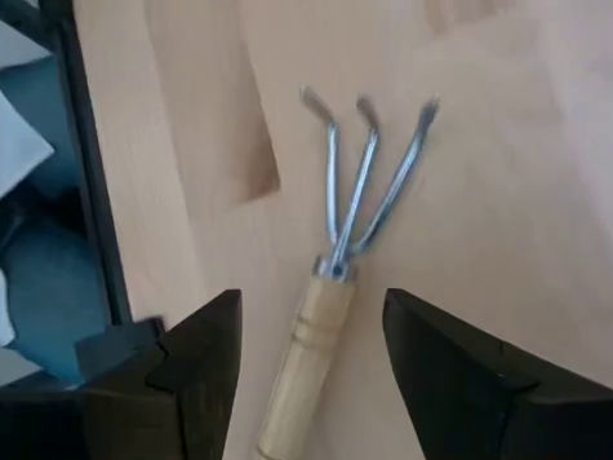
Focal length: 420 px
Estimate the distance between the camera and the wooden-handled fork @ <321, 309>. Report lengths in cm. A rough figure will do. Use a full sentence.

Measured from the camera, the wooden-handled fork @ <321, 309> is 15 centimeters away.

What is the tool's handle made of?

The handle seems to be made of wood.

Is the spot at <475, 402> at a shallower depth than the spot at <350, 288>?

yes

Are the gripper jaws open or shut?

The gripper jaws are open.

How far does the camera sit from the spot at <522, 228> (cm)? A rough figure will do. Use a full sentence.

Measured from the camera, the spot at <522, 228> is 14 centimeters away.

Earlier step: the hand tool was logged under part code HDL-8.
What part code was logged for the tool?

The tool was logged under part code HDL-8.

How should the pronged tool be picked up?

By the handle, avoiding the prongs.

